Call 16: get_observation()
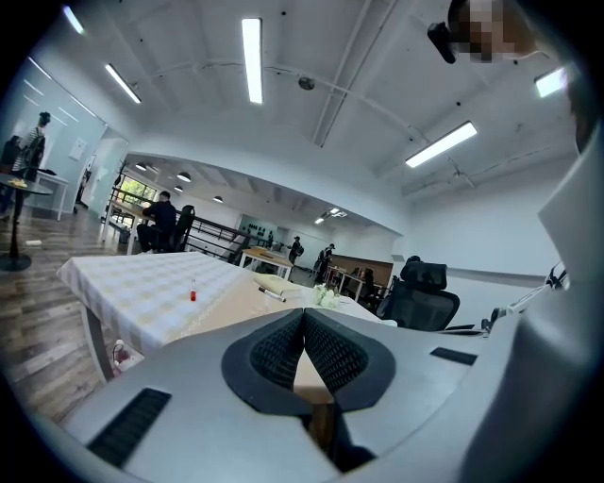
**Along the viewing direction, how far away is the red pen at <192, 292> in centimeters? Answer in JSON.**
{"value_cm": 38}

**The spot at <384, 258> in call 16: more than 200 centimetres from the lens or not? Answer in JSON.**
{"value": true}

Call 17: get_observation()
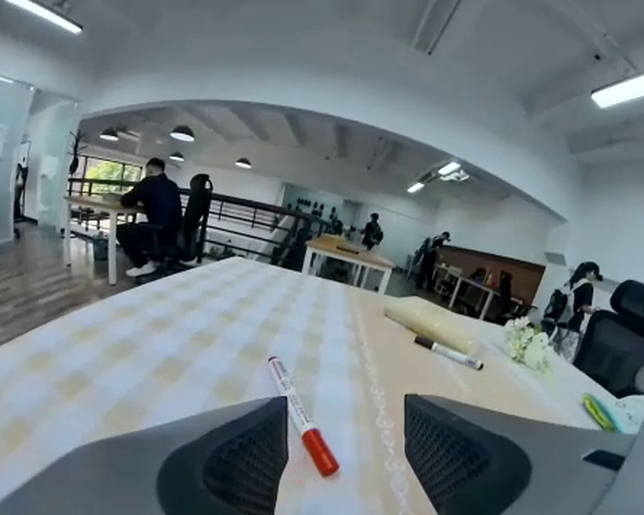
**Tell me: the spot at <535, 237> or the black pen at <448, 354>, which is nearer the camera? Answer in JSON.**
{"value": "black pen at <448, 354>"}

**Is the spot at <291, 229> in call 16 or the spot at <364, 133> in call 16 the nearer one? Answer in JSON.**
{"value": "spot at <364, 133> in call 16"}

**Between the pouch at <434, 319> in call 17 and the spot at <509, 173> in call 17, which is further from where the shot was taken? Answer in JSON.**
{"value": "spot at <509, 173> in call 17"}

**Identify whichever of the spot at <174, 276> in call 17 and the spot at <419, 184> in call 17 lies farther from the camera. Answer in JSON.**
{"value": "spot at <419, 184> in call 17"}

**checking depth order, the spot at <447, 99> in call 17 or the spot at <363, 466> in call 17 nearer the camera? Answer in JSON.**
{"value": "spot at <363, 466> in call 17"}

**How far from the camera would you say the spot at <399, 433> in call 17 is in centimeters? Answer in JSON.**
{"value_cm": 18}

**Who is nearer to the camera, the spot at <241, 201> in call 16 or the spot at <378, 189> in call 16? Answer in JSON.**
{"value": "spot at <378, 189> in call 16"}

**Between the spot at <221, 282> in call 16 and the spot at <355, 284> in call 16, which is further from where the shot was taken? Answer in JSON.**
{"value": "spot at <355, 284> in call 16"}

